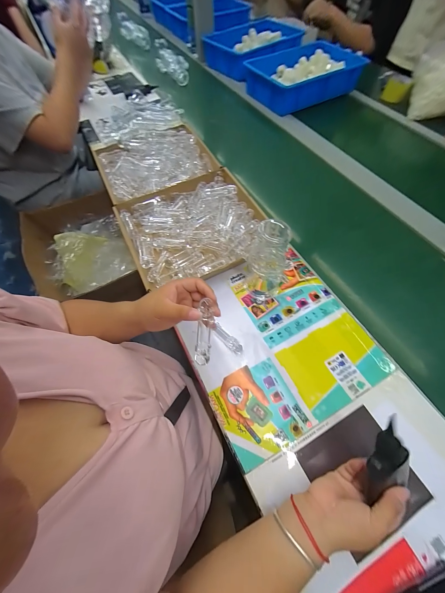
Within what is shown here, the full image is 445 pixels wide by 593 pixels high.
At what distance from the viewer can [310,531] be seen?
0.26 m

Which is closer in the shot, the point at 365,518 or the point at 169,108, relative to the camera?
the point at 365,518

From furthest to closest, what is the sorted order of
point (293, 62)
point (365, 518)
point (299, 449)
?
point (293, 62)
point (299, 449)
point (365, 518)

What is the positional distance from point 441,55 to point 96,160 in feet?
4.08

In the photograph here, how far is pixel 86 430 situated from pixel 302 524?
0.28 metres

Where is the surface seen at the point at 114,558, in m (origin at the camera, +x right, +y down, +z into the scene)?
(-0.084, 0.204, 0.168)

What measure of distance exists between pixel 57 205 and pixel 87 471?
0.95m

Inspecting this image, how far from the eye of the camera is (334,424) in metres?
0.36

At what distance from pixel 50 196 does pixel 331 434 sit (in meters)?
1.11

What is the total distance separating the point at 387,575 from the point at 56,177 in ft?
4.16

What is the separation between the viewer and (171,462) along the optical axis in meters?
0.26

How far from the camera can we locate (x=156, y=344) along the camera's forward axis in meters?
0.51

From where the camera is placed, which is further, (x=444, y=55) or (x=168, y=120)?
(x=444, y=55)

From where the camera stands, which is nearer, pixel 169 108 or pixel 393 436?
pixel 393 436

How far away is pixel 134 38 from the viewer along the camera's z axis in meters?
1.17

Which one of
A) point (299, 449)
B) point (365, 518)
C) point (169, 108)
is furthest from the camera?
point (169, 108)

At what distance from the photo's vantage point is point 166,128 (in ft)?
2.27

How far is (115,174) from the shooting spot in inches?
24.58

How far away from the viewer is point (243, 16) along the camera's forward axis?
3.783ft

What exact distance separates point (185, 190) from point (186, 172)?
52 millimetres

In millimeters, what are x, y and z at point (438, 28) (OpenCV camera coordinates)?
(935, -1161, 939)

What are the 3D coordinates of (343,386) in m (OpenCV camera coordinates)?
(0.218, 0.162, 0.390)

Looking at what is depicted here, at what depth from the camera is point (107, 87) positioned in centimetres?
96.2
